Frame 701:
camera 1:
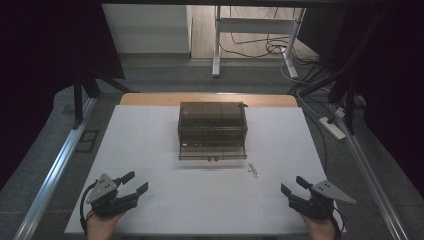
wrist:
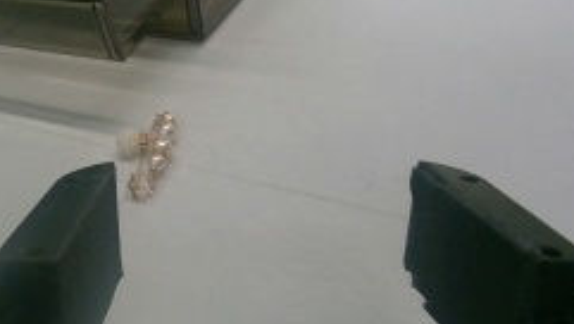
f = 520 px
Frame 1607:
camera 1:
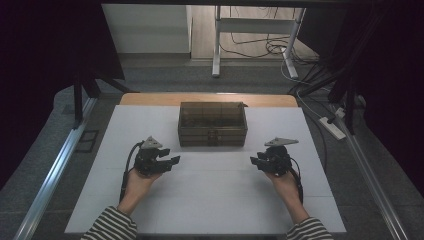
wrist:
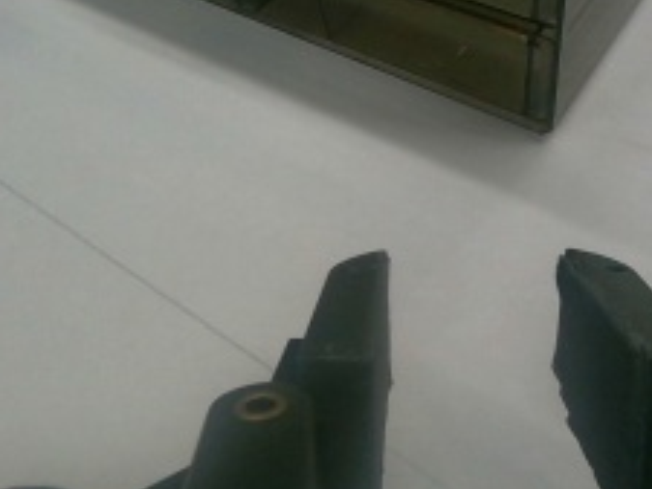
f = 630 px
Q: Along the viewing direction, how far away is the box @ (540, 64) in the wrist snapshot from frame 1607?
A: 15.9 centimetres
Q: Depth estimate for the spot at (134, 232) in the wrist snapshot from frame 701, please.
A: 19.6 centimetres
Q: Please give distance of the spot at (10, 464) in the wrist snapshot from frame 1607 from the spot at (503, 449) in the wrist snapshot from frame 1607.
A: 12.2 centimetres
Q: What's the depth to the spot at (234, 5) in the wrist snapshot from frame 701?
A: 33.1 centimetres
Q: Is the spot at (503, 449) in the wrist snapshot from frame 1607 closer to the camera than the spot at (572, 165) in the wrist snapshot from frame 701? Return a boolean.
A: True
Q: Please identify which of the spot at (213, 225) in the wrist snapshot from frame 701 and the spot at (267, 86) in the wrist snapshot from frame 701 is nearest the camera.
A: The spot at (213, 225) in the wrist snapshot from frame 701
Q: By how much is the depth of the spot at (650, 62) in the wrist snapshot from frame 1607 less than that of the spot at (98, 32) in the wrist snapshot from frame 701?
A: 3.8 centimetres
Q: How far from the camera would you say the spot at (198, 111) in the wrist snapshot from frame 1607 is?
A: 21.6 centimetres
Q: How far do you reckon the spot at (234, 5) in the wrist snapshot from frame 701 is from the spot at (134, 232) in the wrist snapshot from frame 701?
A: 18.8 centimetres
